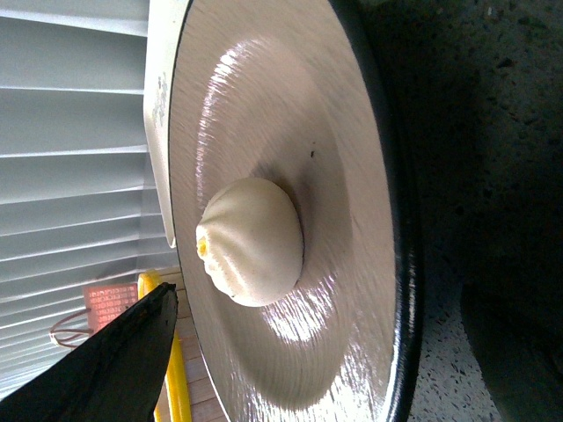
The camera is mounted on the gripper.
The z-distance from the camera to the surface at (x=426, y=374) is 131mm.
The scene depth at the surface at (x=451, y=133) is 110mm.
Between the surface at (x=359, y=196) and the surface at (x=452, y=369), the distance is 75mm.
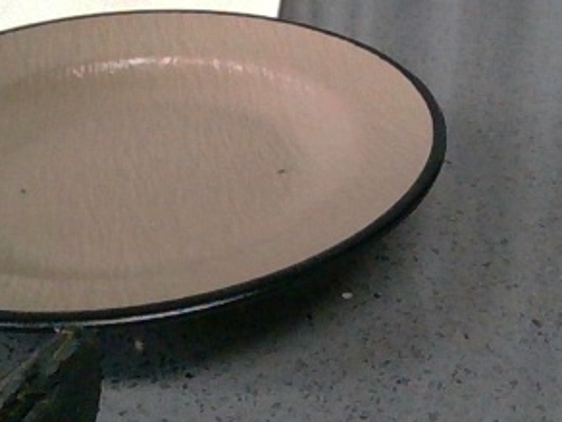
The z-distance from the camera to the surface at (x=41, y=207) is 291mm.
The scene depth at the surface at (x=0, y=33) is 347mm.
Between the surface at (x=224, y=78) and the surface at (x=416, y=263), the distance is 130mm.
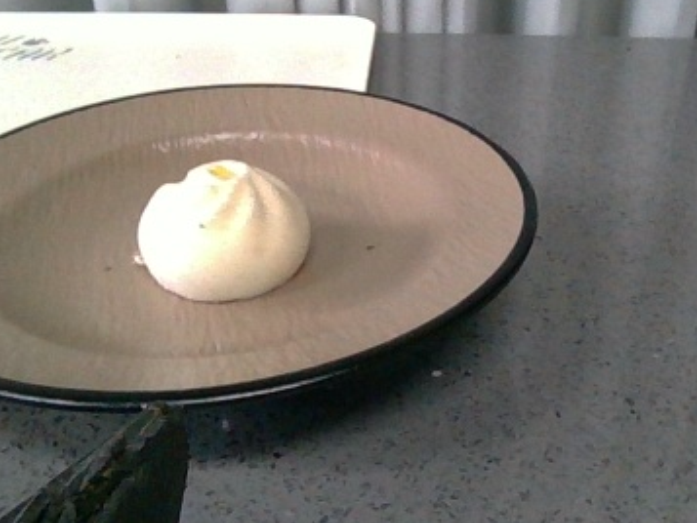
The z-distance from the camera to the surface at (x=430, y=254) is 273mm.
The scene depth at the surface at (x=196, y=176) is 269mm.
Between the surface at (x=375, y=397) and the surface at (x=463, y=213), the distance is 76mm.
